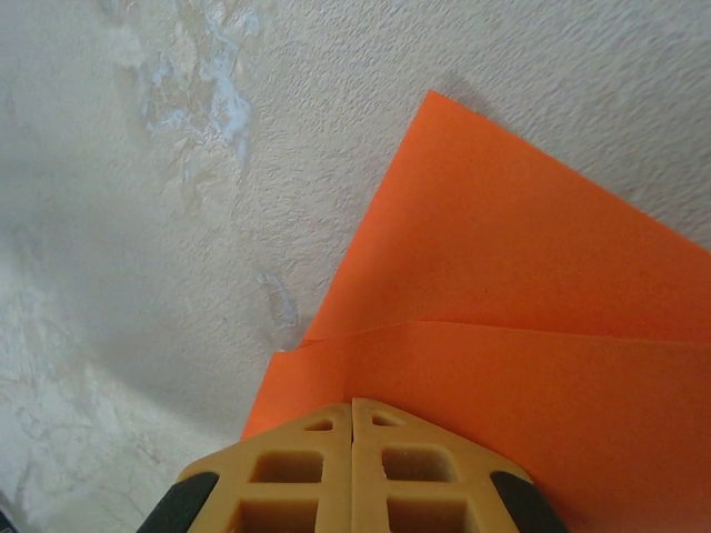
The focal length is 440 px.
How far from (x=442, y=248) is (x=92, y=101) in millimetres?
117

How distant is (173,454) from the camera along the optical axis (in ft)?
0.495

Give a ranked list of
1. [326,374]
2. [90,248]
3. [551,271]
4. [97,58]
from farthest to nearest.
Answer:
[90,248] > [97,58] > [326,374] > [551,271]

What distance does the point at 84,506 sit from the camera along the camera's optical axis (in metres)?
0.226

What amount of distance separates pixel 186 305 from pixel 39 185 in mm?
92

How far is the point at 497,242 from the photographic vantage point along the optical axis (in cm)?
6.6

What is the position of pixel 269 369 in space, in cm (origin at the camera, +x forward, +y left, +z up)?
(10.1, 1.9, -2.4)

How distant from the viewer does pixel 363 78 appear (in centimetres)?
7.4

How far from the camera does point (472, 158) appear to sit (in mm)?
65

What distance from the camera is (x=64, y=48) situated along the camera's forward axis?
0.130m

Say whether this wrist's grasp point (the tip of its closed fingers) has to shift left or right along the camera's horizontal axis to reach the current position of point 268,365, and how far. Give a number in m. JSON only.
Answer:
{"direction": "left", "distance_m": 0.020}

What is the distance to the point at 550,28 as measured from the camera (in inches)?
2.24

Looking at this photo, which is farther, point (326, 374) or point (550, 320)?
point (326, 374)

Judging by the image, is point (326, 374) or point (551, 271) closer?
point (551, 271)

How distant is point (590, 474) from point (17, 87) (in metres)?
0.203

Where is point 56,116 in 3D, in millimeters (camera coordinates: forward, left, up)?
(144, 98, 49)

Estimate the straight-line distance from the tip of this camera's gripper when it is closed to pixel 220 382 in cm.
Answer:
4.7

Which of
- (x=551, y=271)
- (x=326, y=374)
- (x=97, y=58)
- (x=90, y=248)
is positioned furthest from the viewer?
(x=90, y=248)

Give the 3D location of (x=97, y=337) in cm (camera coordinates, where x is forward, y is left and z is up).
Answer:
(16.6, 9.8, -2.8)

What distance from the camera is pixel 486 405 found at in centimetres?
7.1

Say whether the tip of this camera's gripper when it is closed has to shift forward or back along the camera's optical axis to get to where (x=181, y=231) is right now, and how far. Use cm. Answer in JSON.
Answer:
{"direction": "forward", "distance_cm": 2.3}

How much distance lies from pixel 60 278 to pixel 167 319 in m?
0.075

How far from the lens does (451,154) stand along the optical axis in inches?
2.63

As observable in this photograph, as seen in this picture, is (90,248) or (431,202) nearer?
(431,202)

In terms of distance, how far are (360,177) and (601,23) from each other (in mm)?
42

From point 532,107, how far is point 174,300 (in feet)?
0.349

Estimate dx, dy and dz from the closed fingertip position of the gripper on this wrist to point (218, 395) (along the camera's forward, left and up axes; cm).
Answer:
(3.1, 3.9, -0.4)
